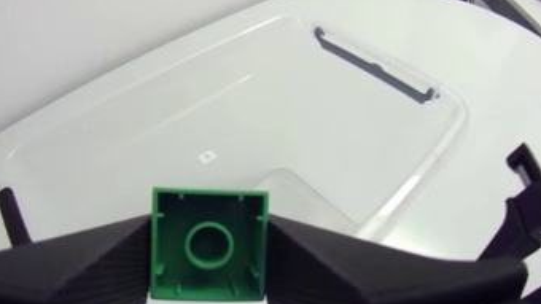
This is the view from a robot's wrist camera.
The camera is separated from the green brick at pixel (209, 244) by 9.6 cm.
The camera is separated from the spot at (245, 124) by 46.1 cm.
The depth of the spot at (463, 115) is 22.2 cm.
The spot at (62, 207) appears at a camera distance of 23.9 cm.
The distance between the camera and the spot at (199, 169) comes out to 40.4 cm.
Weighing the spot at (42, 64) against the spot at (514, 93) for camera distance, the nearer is the spot at (42, 64).
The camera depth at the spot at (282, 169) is 41.9 cm.
